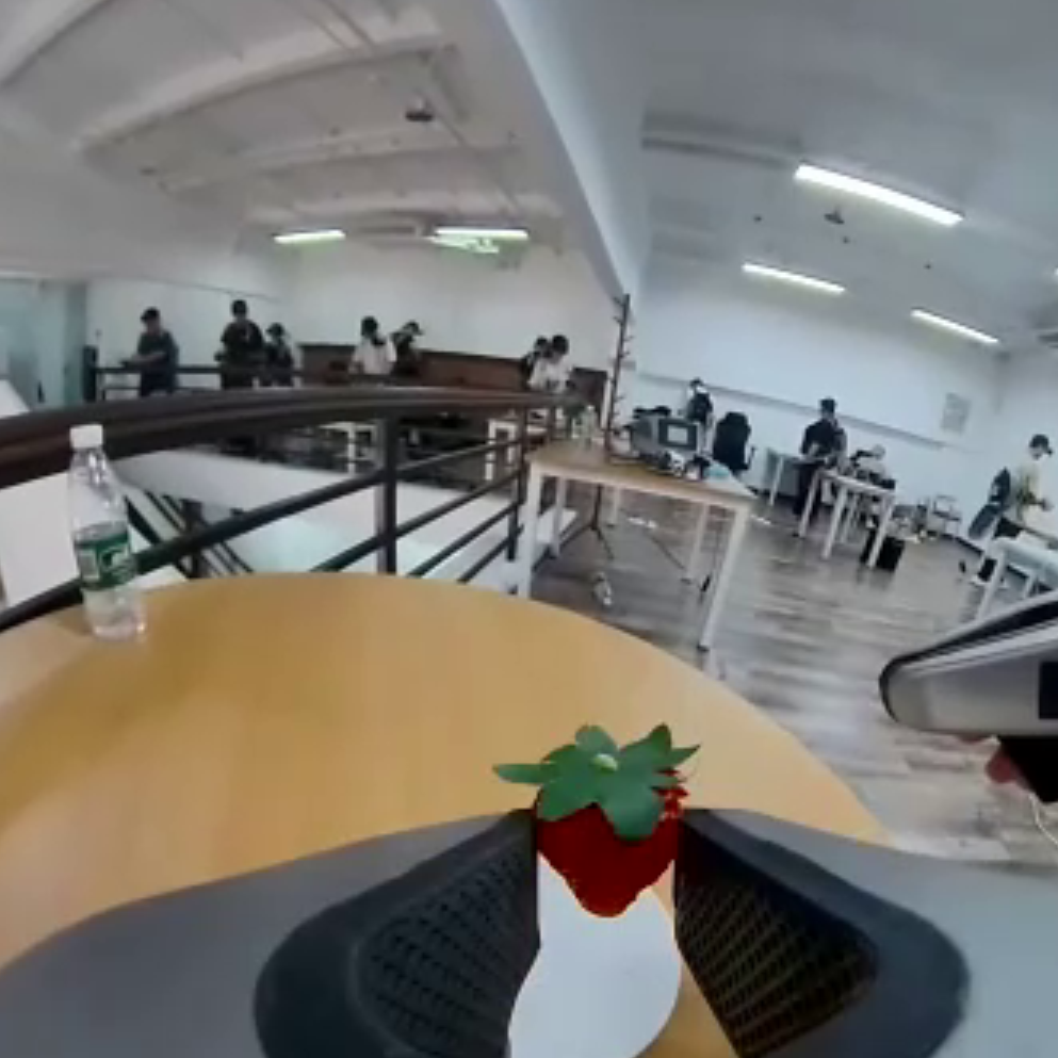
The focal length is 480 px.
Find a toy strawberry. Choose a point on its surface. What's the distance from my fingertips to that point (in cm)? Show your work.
Where the fingertips would meet: pixel (635, 794), depth ≈ 11.0 cm
Toy strawberry: pixel (612, 810), depth ≈ 10.5 cm
Forward = object depth - fingertip depth = 10.5 - 11.0 = -0.5 cm
Right of the fingertips ≈ -0.6 cm
Down from the fingertips ≈ 0.2 cm
Total distance = sqrt(forward^2 + right^2 + down^2) = sqrt((-0.5)^2 + (-0.6)^2 + 0.2^2) = 0.8 cm
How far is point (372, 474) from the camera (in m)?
1.20
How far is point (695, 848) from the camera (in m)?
0.10
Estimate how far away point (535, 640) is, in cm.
58.8
